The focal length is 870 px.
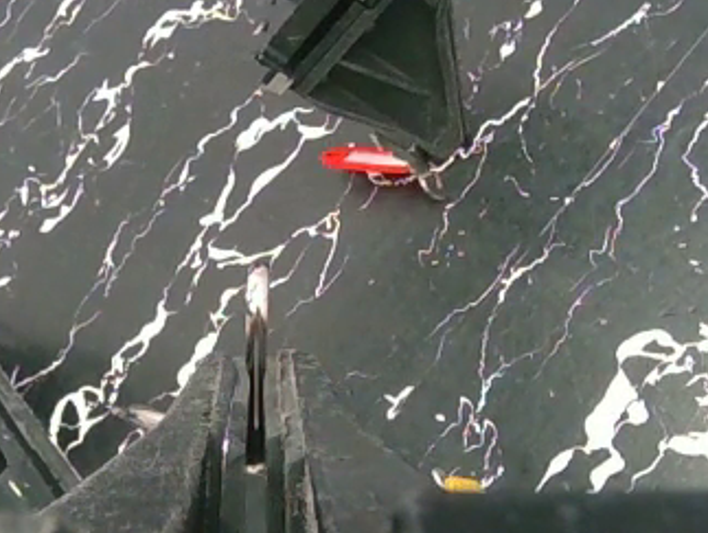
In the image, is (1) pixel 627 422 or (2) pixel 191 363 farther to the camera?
(2) pixel 191 363

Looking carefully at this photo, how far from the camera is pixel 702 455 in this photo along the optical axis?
1.007 ft

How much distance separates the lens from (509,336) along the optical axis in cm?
34.8

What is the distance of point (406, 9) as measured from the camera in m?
0.320

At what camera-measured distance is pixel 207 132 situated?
449 mm

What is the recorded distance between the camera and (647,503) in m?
0.035

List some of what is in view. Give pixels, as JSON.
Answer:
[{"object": "keyring", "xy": [259, 347]}]

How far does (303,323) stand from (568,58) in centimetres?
16.3

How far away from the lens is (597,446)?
12.64 inches

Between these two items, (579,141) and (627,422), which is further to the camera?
(579,141)

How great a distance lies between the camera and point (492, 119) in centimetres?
38.3

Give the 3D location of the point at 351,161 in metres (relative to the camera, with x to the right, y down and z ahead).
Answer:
(-0.002, -0.048, 0.392)

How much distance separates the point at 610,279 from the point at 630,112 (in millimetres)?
71

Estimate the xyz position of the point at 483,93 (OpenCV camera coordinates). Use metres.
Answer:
(0.057, -0.077, 0.389)

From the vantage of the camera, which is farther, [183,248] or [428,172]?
[183,248]

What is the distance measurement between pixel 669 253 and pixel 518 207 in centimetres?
6.2

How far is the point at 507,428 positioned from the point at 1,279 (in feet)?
0.988

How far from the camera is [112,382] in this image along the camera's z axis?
1.379 feet
